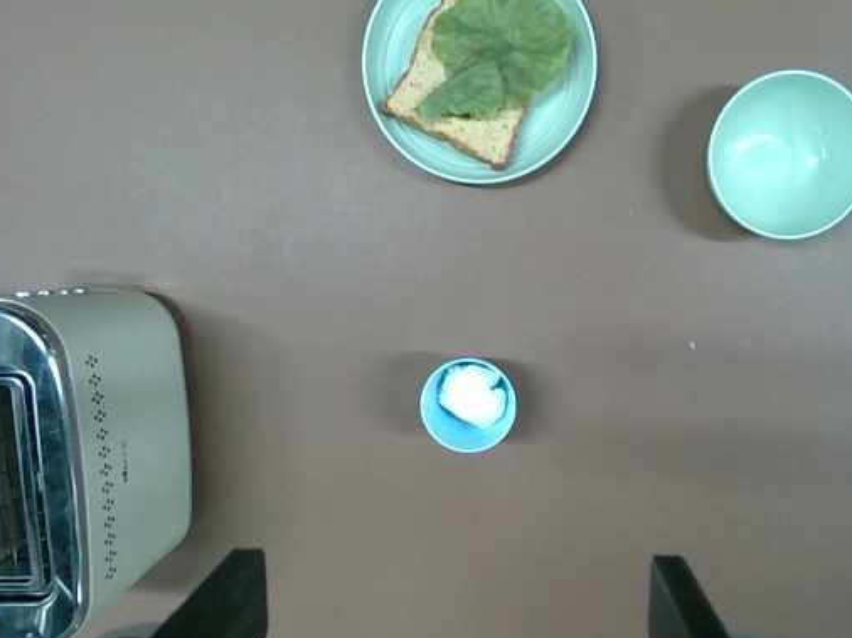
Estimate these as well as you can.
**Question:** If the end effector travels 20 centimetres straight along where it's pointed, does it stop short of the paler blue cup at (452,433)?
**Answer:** yep

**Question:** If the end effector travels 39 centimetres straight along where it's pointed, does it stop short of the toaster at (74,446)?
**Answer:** nope

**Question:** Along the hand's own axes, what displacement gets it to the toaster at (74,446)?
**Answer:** left by 279 millimetres; down by 32 millimetres; forward by 273 millimetres

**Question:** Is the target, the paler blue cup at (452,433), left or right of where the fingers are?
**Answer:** left

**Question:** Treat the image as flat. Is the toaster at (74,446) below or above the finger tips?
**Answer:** above

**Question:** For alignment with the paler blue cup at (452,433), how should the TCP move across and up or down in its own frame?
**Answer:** left by 31 millimetres; down by 47 millimetres

